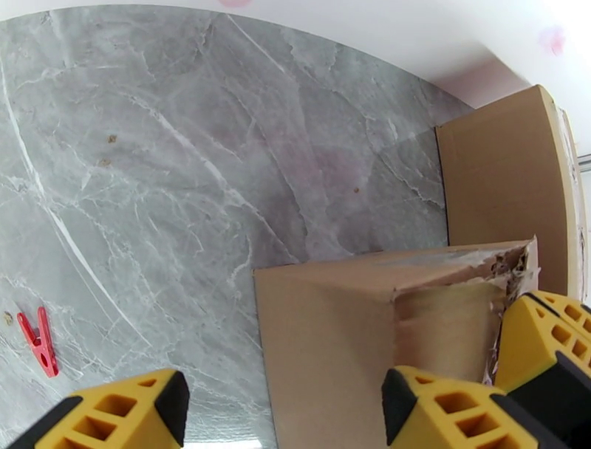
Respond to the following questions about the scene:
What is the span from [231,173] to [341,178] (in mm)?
102

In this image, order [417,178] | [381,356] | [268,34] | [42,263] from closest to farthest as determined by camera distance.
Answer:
[381,356] → [42,263] → [268,34] → [417,178]

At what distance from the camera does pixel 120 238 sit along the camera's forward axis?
0.21m

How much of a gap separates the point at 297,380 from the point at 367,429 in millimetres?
74

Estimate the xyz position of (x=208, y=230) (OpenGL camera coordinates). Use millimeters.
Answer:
(-61, 1, -234)

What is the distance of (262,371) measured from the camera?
0.24 meters

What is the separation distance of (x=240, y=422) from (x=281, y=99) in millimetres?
289

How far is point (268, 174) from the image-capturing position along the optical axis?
25.6cm

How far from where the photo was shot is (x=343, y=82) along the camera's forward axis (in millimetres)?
296

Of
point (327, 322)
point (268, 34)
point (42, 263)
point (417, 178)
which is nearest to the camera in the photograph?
point (327, 322)

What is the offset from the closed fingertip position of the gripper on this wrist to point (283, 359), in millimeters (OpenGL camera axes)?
(-6, -38, -108)

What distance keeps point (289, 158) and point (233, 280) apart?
11.3cm

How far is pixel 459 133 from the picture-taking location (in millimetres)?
310

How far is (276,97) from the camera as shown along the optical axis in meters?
0.27

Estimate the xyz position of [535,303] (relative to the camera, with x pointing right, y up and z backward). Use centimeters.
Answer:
(10.1, -2.9, -9.2)

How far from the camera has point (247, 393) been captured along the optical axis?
0.766 feet

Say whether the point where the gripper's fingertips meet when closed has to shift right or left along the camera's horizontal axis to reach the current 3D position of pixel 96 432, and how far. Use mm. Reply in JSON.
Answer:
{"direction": "left", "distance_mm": 52}

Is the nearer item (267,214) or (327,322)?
(327,322)

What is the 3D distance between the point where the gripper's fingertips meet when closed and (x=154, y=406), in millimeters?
45

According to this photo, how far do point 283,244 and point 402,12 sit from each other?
0.26 m

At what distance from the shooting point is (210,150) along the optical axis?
23.9 cm

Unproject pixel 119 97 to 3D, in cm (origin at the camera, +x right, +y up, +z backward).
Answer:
(-14.1, 11.2, -21.1)

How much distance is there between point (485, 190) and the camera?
0.923ft

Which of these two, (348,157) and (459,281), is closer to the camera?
(459,281)

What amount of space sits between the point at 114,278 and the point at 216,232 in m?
0.09

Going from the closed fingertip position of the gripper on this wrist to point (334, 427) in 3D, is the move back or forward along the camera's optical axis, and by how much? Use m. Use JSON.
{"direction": "forward", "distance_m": 0.047}

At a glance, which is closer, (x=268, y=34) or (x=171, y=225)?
(x=171, y=225)
